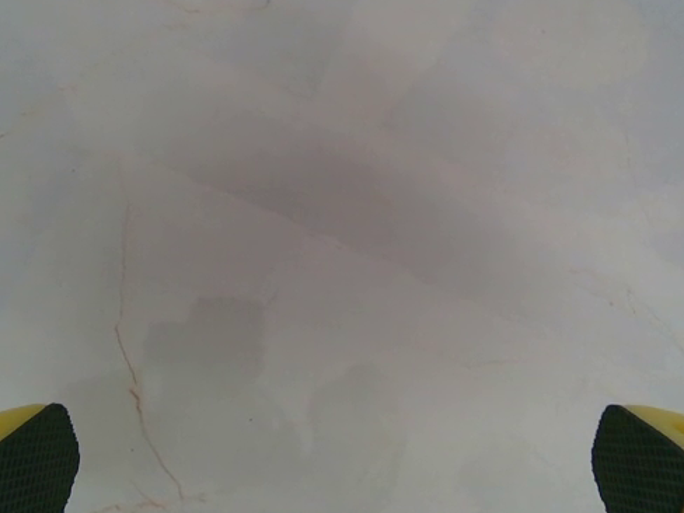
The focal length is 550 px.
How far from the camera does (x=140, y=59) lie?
0.158m

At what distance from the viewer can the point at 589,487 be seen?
0.563 ft

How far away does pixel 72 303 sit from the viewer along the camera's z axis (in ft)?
0.476

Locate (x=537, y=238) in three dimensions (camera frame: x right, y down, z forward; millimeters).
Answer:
(63, -6, 179)

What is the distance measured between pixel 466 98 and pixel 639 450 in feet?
0.414

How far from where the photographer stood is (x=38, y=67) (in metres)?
0.151

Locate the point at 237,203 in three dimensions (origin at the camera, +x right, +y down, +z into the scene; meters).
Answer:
(-0.030, -0.015, 0.159)

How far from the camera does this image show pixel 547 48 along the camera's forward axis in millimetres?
192

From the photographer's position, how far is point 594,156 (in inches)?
7.47

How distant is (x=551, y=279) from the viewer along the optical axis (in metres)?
0.179

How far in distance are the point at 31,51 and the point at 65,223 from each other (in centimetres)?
5.2

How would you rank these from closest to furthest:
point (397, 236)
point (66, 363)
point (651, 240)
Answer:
point (66, 363) → point (397, 236) → point (651, 240)

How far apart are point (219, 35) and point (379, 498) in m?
0.143

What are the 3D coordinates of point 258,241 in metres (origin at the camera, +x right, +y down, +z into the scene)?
(-0.024, -0.004, 0.159)

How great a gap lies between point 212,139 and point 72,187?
4.1 centimetres

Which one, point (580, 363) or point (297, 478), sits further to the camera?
point (580, 363)

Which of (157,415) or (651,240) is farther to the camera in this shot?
(651,240)

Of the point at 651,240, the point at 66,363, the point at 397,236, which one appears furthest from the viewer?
the point at 651,240

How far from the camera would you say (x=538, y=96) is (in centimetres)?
18.8

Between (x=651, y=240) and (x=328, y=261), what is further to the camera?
(x=651, y=240)

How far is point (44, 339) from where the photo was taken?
142 millimetres

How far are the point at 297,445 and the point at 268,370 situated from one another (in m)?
0.022

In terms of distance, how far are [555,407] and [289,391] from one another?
3.25 inches
